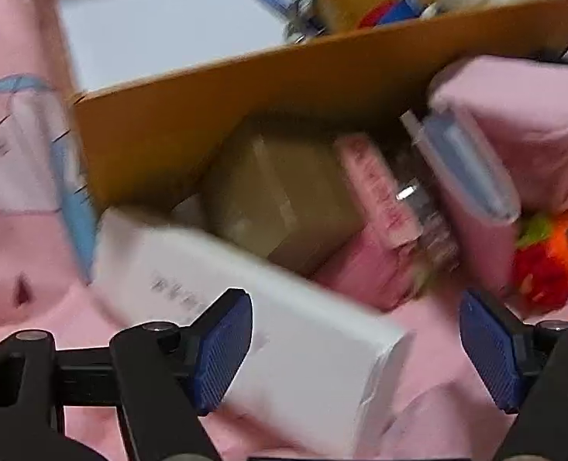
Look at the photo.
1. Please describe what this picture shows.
A blurry close view shows two dark gripper fingers with blue pads in front of a long white box, a brown box and assorted pink items, all lying on pink fabric beside a brown-sided container.
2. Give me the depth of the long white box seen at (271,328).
216 millimeters from the camera.
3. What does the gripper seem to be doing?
It seems to be reaching toward the items on the pink fabric, perhaps to pick one up.
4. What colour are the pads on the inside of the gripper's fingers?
Dark blue
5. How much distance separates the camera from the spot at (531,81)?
Around 252 millimeters.
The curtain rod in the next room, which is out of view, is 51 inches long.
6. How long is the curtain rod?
The curtain rod is 51 inches long.
